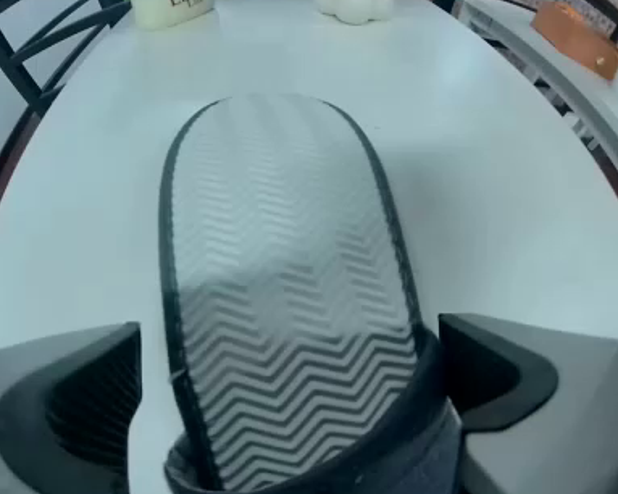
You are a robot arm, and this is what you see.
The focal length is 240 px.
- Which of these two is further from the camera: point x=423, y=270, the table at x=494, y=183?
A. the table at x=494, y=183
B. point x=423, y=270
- A
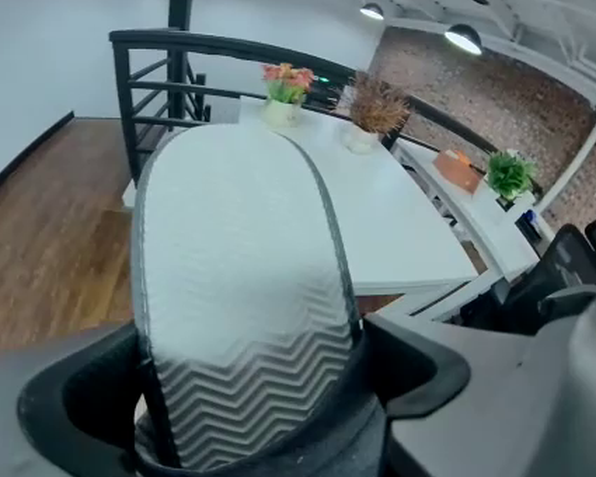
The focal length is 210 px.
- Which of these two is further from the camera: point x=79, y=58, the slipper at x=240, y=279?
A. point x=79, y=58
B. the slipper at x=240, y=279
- A
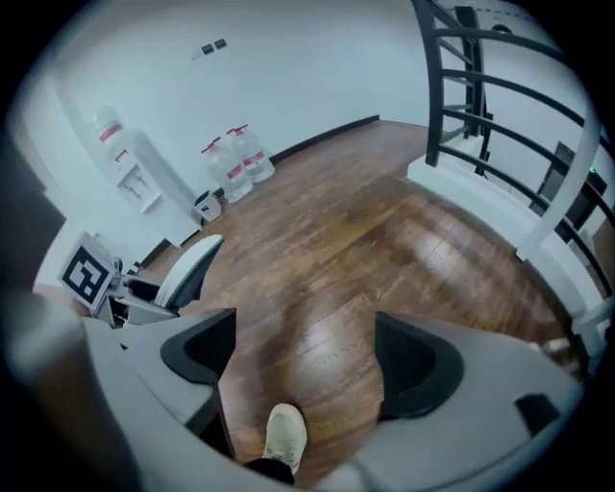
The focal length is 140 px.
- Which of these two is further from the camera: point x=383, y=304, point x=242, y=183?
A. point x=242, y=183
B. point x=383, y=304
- A
